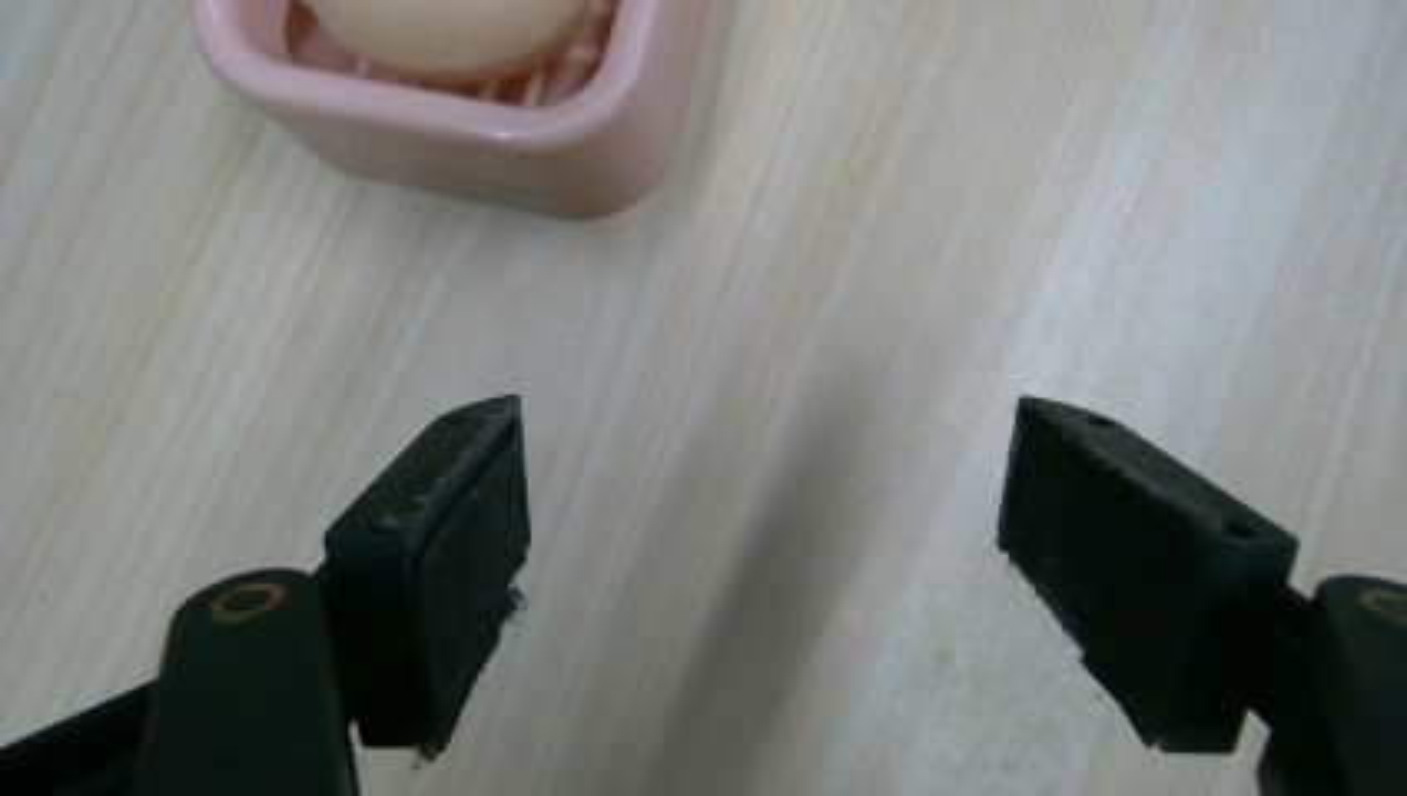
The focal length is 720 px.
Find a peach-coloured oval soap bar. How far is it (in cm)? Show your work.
Pixel: (443, 41)
Edges: (340, 41), (565, 41)
Span in the image = 565 - 340 = 225 px
Physical span ~ 3.8 cm
Distance = focal length * physical span / span in the image = 720 * 3.8 / 225 = 12.2 cm
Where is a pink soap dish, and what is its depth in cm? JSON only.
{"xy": [549, 140], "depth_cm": 12.1}
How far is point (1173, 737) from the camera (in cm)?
7.1
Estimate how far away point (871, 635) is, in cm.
14.5
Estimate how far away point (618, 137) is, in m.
0.127
